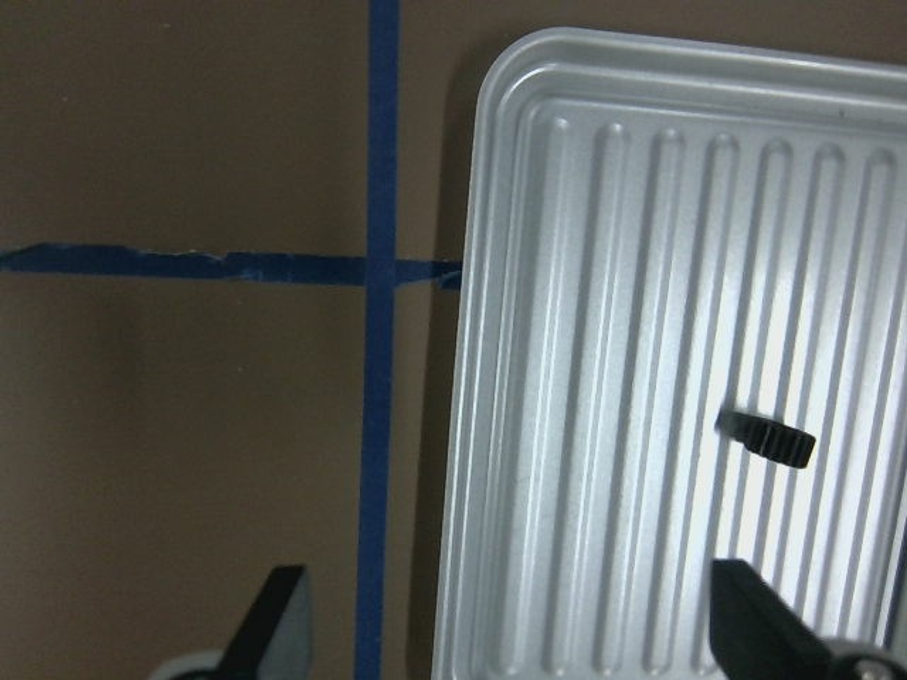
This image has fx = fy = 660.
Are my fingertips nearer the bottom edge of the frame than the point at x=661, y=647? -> no
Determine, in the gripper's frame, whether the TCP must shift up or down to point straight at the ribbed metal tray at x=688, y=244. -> up
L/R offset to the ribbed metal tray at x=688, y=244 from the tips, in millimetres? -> 70 right
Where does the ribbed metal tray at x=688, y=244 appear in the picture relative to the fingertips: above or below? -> above
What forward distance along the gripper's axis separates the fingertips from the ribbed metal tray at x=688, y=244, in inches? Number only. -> 3.3
